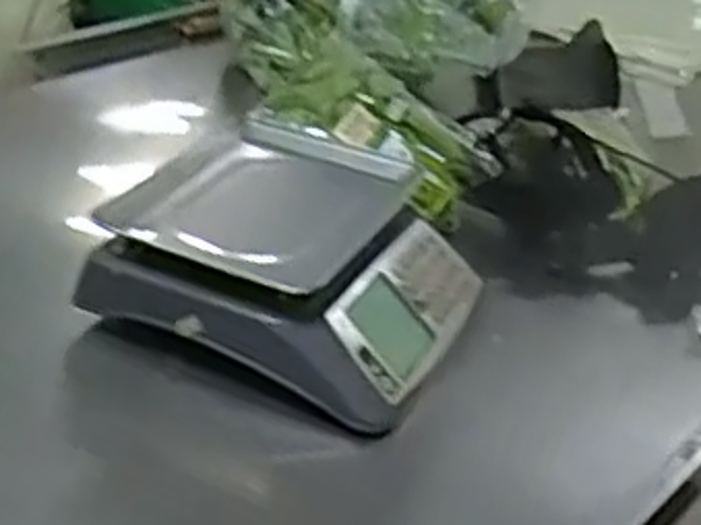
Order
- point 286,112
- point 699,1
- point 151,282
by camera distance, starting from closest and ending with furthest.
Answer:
point 151,282 → point 286,112 → point 699,1

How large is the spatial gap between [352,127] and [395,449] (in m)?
0.476

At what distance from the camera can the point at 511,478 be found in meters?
0.994

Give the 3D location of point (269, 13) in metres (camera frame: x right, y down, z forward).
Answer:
(-0.119, -0.368, 1.703)

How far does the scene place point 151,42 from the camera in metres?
1.864

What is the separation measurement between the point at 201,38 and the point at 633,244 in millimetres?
855

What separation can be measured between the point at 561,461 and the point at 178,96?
963 mm

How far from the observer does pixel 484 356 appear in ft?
3.989

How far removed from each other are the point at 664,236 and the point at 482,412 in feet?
1.346

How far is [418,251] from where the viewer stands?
4.038 ft

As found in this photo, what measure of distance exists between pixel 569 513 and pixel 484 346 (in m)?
0.309

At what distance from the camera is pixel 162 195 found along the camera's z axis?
118.3cm

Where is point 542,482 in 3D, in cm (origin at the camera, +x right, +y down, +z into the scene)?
(16.3, 18.7, 99.3)

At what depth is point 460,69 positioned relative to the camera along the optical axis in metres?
1.781

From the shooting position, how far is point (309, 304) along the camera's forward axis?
41.66 inches

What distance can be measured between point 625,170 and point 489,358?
429 mm

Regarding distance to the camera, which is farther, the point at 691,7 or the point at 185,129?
the point at 691,7

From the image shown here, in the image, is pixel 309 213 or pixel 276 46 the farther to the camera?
pixel 276 46

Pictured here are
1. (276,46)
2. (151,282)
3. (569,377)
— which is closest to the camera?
(151,282)

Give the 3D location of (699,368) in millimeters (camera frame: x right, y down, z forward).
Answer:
(360, 110, 1216)

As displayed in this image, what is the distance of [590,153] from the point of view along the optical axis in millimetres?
1479

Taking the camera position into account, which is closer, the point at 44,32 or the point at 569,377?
the point at 569,377

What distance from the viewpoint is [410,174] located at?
1285mm
